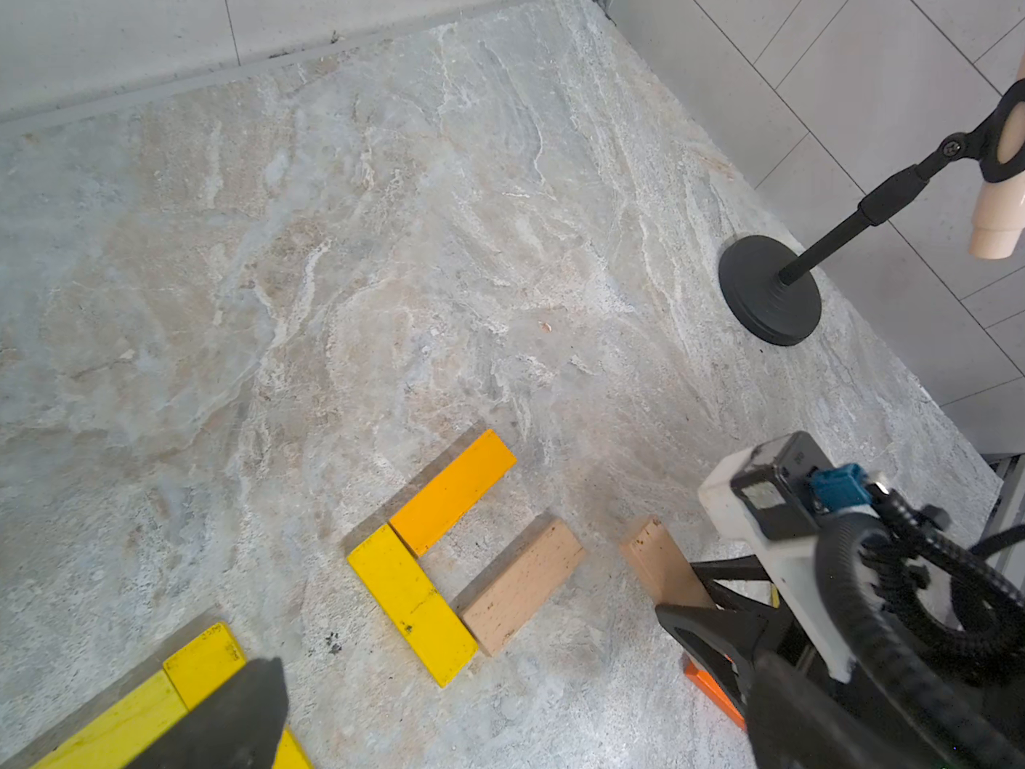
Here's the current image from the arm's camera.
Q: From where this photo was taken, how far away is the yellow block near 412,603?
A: 28.5 cm
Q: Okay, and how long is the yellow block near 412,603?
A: 8.9 cm
